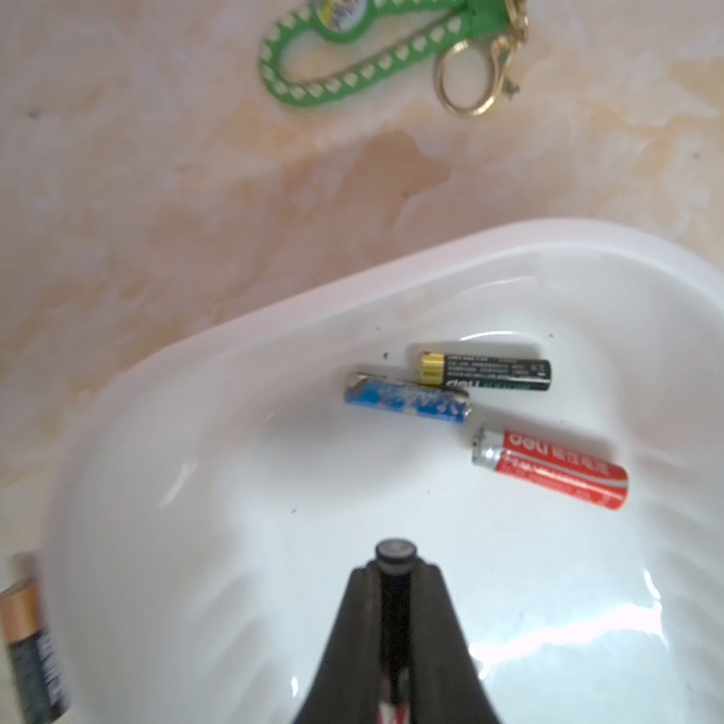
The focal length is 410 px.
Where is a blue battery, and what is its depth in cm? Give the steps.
Location: (371, 390)
Edge pixels: (347, 387), (470, 409)
Span in pixels = sqrt((470 - 347)**2 + (409 - 387)**2) = 125 px
True span ~ 4.2 cm
Distance from the camera = focal length * true span / span in pixels = 410 * 4.2 / 125 = 13.8 cm
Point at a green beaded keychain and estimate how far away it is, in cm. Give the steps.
Location: (444, 38)
Edge pixels: (259, 57), (511, 57)
Span in pixels = 511 - 259 = 252 px
True span ~ 9.0 cm
Distance from the camera = focal length * true span / span in pixels = 410 * 9.0 / 252 = 14.6 cm
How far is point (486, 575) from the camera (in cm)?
14.6
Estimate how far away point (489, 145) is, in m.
0.146
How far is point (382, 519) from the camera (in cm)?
14.9
